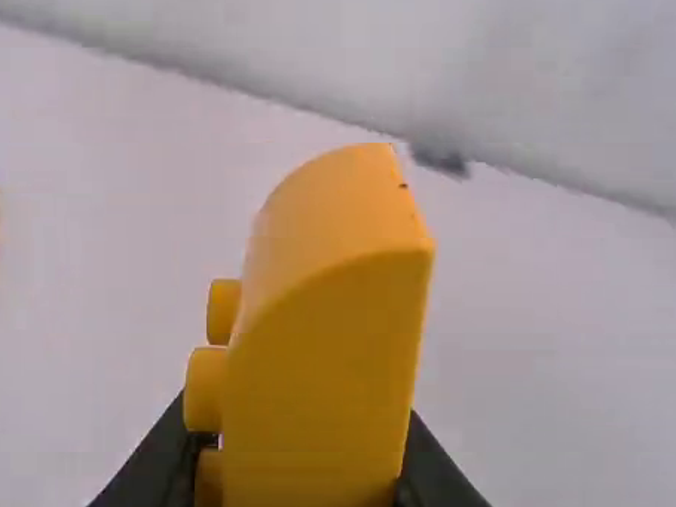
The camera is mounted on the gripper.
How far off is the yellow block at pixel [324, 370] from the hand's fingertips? Around 0.032 m, I'd say.
